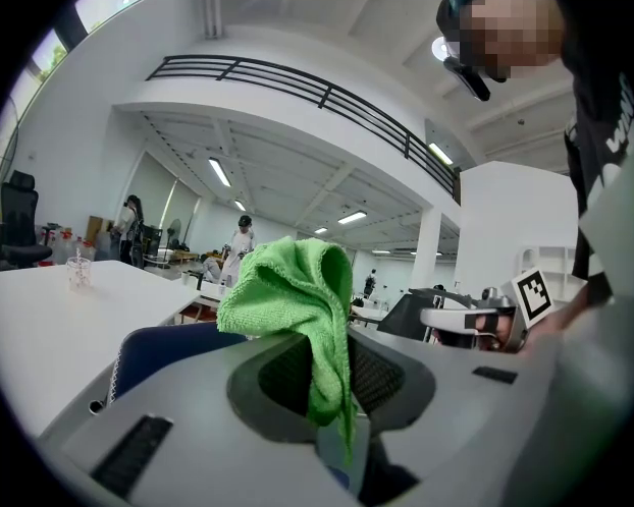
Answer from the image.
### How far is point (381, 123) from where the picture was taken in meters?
around 2.00m

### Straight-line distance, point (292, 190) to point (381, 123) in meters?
around 2.50m

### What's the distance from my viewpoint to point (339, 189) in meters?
around 3.11m

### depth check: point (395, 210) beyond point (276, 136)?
yes

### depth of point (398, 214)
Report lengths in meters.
around 3.42m

